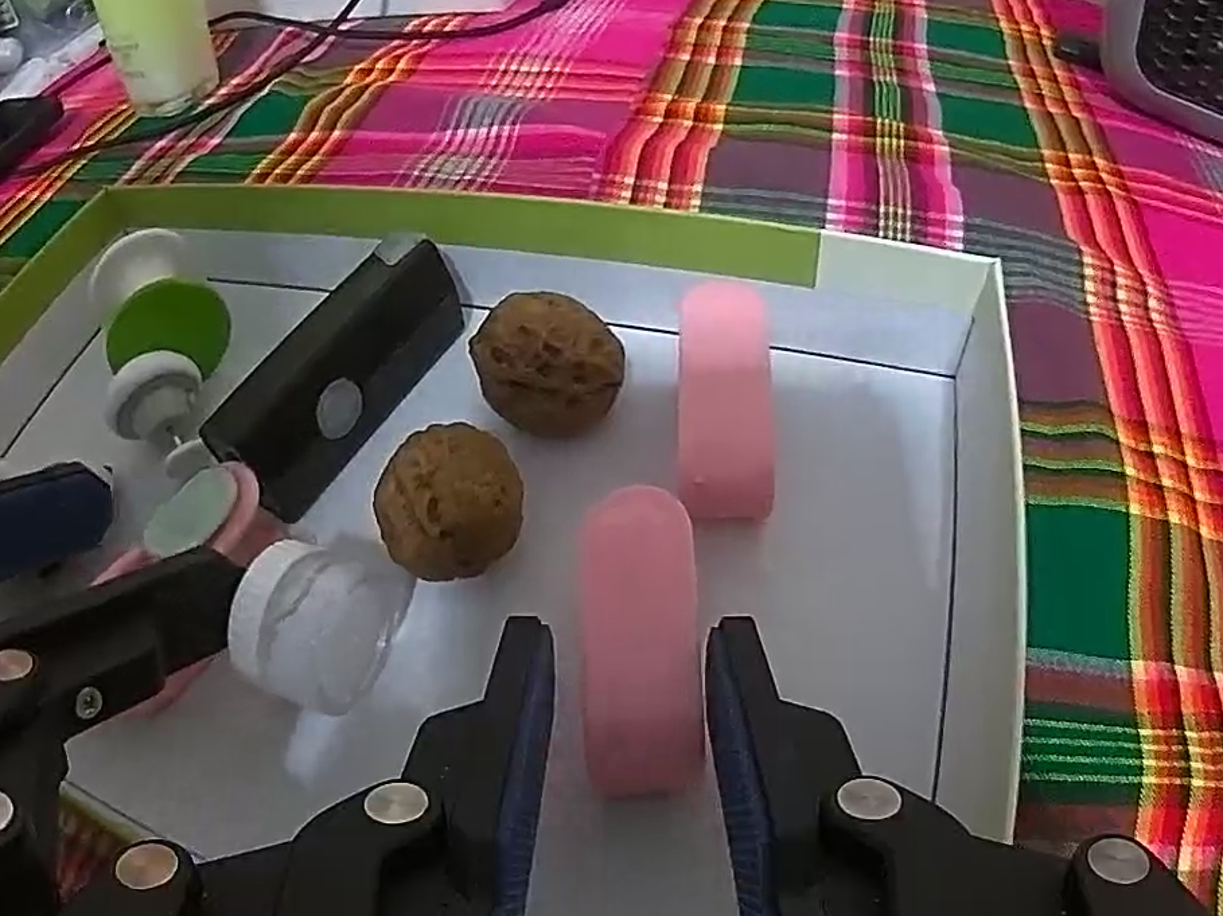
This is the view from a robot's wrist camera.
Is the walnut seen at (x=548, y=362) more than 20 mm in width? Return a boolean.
true
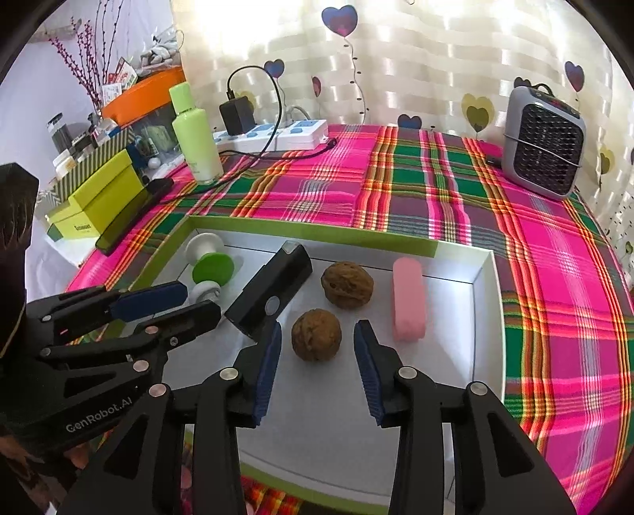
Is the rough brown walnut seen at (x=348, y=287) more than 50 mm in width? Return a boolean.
false
